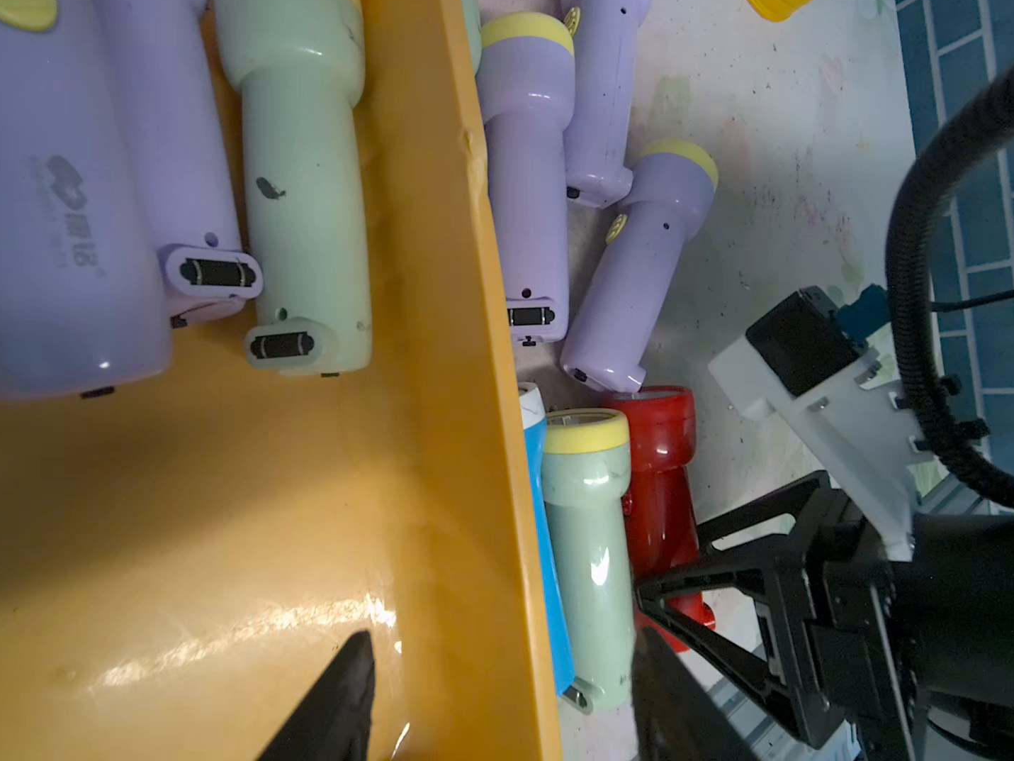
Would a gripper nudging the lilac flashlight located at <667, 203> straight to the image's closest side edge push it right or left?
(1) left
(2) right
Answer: 2
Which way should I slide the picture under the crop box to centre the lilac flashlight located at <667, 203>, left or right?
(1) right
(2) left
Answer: 2
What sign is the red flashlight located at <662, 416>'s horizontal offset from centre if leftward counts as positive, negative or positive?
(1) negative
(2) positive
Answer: 1
